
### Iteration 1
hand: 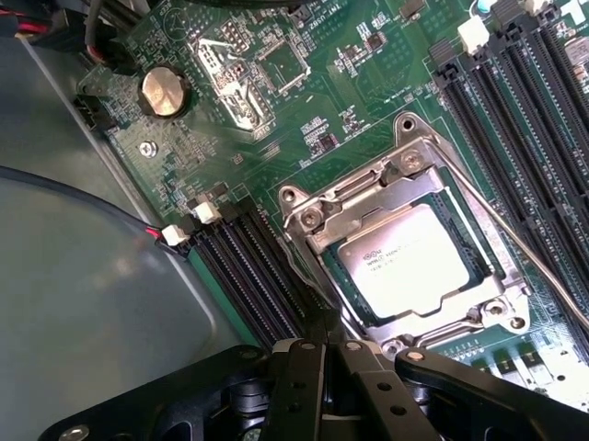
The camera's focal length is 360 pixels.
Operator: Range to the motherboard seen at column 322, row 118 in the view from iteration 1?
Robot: roughly 14.8 centimetres

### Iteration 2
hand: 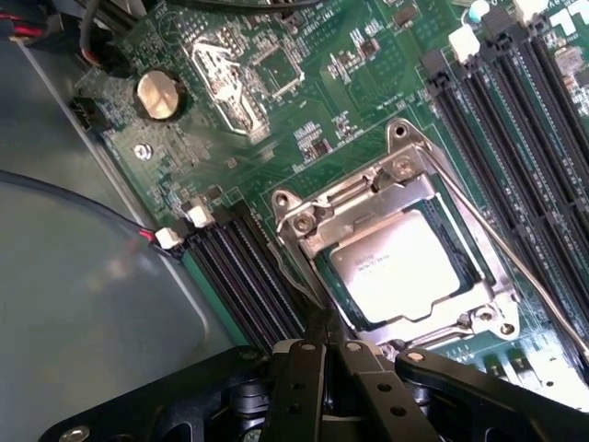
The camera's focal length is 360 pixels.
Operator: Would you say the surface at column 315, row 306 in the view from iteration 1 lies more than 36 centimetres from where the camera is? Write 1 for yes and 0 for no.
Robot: 0
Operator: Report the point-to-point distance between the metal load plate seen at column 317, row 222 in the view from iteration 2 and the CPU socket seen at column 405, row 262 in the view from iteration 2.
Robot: roughly 4.0 centimetres

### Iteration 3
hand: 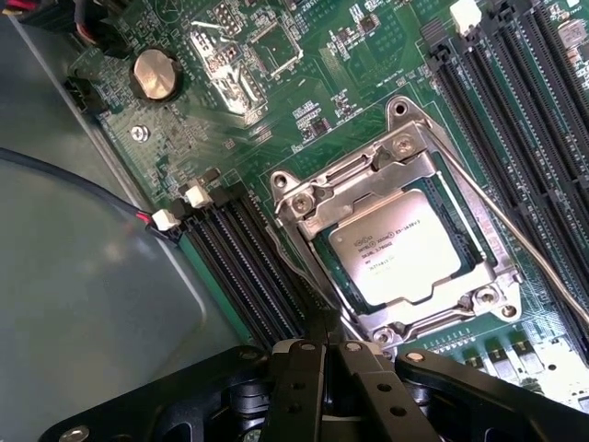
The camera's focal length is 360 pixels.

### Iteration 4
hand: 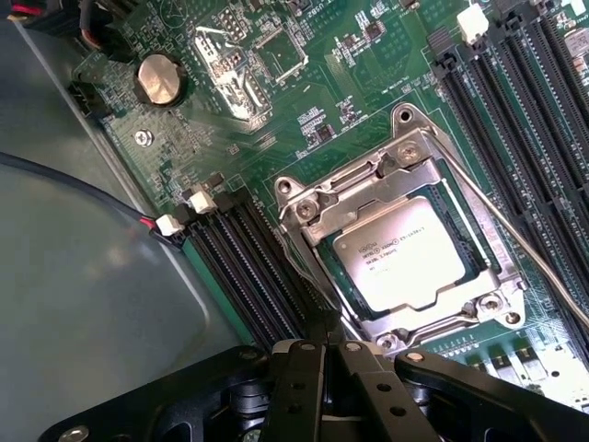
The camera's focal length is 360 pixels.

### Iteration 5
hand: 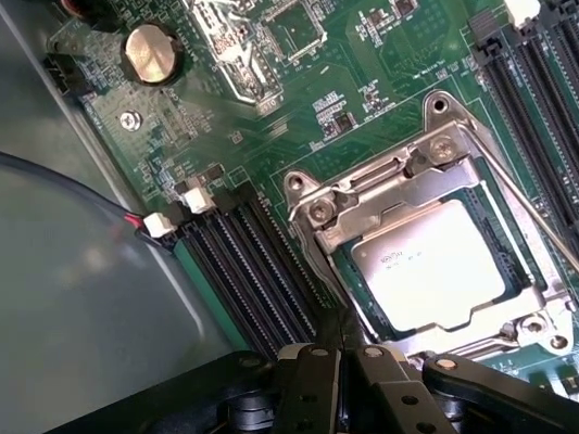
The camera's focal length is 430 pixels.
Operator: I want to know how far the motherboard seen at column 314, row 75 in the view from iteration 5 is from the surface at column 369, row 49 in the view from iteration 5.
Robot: roughly 2.0 centimetres
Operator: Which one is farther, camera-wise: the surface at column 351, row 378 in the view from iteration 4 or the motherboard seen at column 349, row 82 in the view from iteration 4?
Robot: the motherboard seen at column 349, row 82 in the view from iteration 4

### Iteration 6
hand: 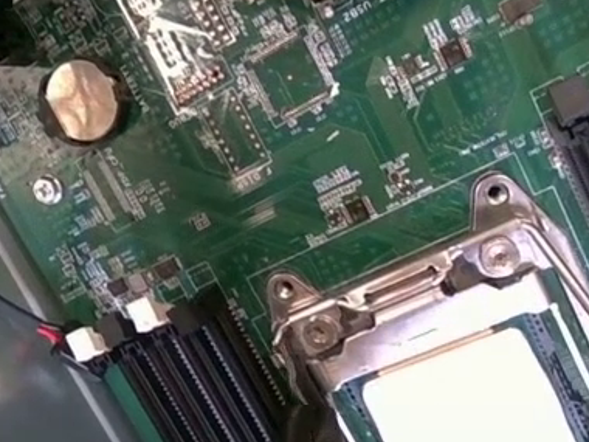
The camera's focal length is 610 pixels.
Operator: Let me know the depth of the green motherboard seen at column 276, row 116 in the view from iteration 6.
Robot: roughly 15.1 centimetres
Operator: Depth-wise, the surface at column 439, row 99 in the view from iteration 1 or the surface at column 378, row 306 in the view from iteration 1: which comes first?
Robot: the surface at column 439, row 99 in the view from iteration 1
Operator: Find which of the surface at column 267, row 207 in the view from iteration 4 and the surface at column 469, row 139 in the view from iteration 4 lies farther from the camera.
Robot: the surface at column 267, row 207 in the view from iteration 4
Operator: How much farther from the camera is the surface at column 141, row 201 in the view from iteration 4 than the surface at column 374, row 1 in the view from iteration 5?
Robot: 4.0 centimetres
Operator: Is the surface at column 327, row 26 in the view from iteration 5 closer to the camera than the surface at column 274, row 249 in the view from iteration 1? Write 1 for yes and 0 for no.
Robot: 1
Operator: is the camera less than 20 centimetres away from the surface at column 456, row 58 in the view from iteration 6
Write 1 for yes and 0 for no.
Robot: 1
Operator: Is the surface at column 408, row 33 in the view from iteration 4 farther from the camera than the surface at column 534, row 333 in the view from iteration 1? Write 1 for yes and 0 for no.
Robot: 0
